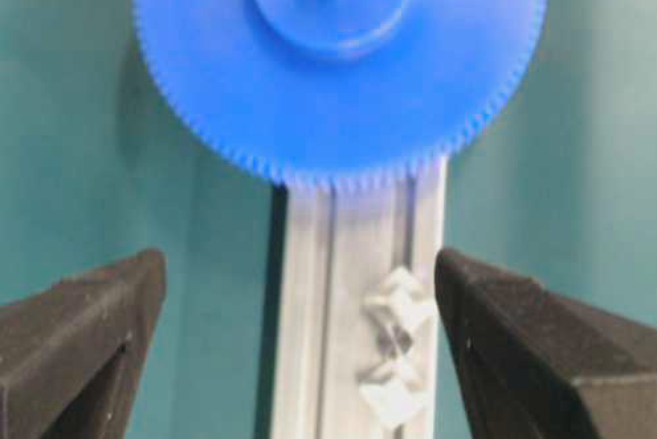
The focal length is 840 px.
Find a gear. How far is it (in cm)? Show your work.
Pixel: (354, 72)
Edge pixels: (145, 57), (530, 57)
Apparent size = 530 - 145 = 385 px
Real size: about 14.4 cm
Distance = focal length * real size / apparent size = 840 * 14.4 / 385 = 31.4 cm
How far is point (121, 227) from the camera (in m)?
0.36
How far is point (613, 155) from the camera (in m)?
0.35
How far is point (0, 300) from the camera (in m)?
0.36
